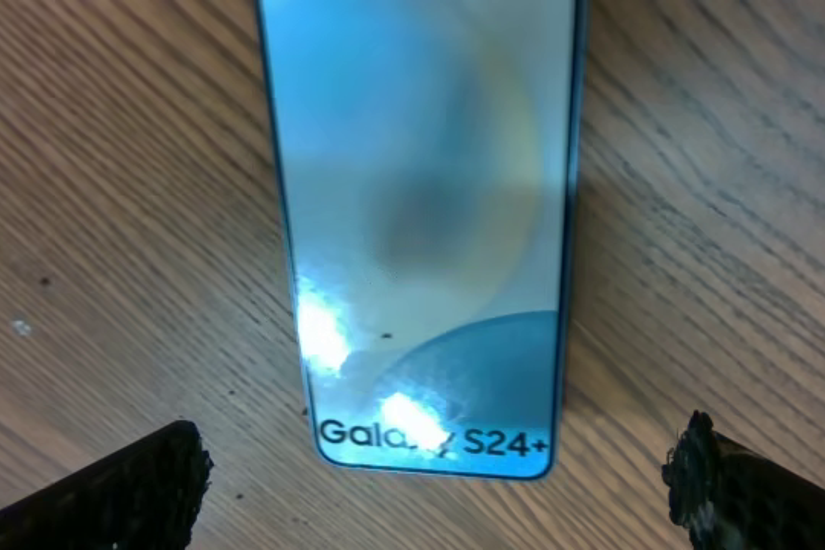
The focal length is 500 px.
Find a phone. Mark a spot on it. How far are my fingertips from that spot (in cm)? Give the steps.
Where the fingertips would meet: pixel (442, 451), depth ≈ 9.5 cm
Phone: pixel (423, 229), depth ≈ 12.7 cm
Ahead = object depth - fingertip depth = 12.7 - 9.5 = 3.2 cm
Right of the fingertips ≈ -0.5 cm
Down from the fingertips ≈ -4.5 cm
Total distance = √(ahead² + right² + down²) = √(3.2² + (-0.5)² + (-4.5)²) = 5.5 cm
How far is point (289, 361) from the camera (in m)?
0.157
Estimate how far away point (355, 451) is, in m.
0.155
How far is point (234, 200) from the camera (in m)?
0.141
